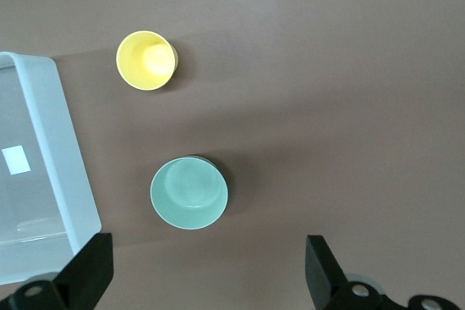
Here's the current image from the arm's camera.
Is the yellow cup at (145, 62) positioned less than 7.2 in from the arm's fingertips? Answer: nope
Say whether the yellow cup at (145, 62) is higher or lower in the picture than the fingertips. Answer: higher
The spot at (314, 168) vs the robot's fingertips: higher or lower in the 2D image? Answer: higher
